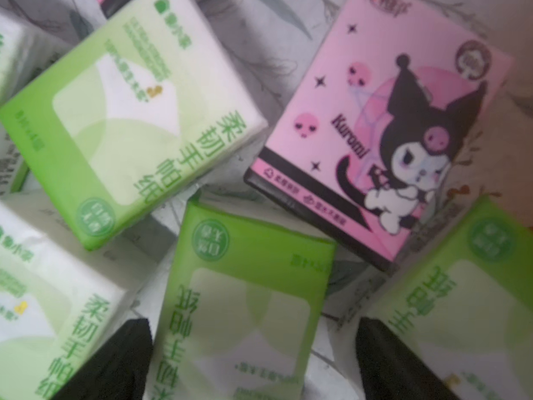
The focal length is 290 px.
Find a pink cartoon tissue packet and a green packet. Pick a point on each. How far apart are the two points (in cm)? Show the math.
Pink cartoon tissue packet: at (403, 79), depth ≈ 8.6 cm
Green packet: at (37, 294), depth ≈ 9.5 cm
Offset in the image plane ≈ 13.2 cm
Depth offset = 9.5 - 8.6 = 0.9 cm
Total distance = √(offset in the image plane² + depth offset²) = √(13.2² + 0.9²) = 13.2 cm
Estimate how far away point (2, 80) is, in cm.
9.3
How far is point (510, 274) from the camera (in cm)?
8.7
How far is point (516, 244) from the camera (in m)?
0.09
